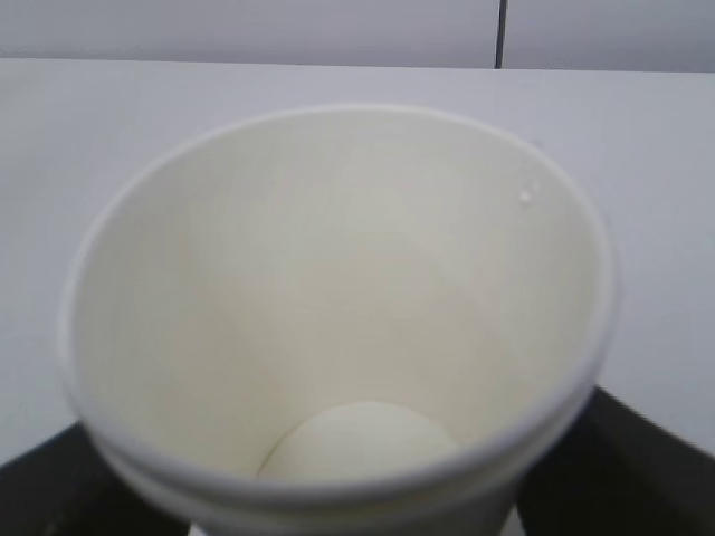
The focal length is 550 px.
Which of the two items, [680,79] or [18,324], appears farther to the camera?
[680,79]

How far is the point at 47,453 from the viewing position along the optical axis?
0.072 metres

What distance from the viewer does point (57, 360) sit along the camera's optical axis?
0.177 meters

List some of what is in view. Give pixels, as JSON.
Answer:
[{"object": "cup", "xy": [335, 302]}]

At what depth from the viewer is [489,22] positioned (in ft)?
1.086

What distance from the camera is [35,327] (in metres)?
0.189

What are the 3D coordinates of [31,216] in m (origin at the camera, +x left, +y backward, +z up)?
(0.144, -0.243, 0.014)

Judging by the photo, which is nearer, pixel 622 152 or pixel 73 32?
pixel 622 152

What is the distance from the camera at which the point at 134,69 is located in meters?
0.371

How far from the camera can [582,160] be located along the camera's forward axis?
0.797ft

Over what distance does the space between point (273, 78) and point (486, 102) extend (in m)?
0.133

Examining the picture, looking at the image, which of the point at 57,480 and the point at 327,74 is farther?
the point at 327,74

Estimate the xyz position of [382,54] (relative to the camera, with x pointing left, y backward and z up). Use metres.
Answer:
(-0.015, -0.357, 0.126)

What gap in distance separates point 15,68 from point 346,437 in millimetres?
387

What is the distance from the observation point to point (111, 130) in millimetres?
303

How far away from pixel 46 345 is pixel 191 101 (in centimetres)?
18.6

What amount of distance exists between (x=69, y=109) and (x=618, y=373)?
0.323 metres

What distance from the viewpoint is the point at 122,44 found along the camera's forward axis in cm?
39.4
